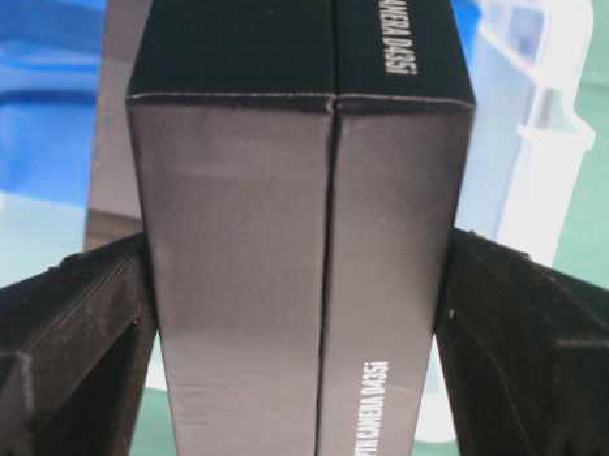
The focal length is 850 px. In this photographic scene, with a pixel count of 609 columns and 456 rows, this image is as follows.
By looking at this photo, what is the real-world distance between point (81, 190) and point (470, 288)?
0.400 metres

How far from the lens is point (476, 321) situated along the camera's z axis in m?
0.121

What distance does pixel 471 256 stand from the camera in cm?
12.8

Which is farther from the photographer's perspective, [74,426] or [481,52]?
[481,52]

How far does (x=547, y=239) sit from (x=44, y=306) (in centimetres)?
24.9

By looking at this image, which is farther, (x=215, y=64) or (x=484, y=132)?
(x=484, y=132)

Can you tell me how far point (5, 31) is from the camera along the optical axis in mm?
467

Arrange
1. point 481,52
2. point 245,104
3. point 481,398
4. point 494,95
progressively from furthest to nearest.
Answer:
point 481,52, point 494,95, point 481,398, point 245,104

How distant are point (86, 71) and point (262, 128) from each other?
39.0cm

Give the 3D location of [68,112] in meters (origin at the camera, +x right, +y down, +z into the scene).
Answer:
(-0.134, -0.066, 0.478)

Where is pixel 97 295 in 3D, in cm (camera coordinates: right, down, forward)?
(-2.8, 0.9, 11.4)

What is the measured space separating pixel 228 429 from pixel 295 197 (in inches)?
2.49

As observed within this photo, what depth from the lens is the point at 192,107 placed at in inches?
4.10

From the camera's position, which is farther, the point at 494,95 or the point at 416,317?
the point at 494,95

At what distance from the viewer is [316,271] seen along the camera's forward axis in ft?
0.417

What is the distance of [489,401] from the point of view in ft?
0.410

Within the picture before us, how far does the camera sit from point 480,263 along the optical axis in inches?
4.86

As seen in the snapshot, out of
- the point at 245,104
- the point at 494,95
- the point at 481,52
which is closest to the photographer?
the point at 245,104

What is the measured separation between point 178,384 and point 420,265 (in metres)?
0.051

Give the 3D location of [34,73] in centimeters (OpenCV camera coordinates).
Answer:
(-15.2, -8.7, 47.3)

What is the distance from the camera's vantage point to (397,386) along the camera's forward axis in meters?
0.151

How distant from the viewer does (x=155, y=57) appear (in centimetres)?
10.9
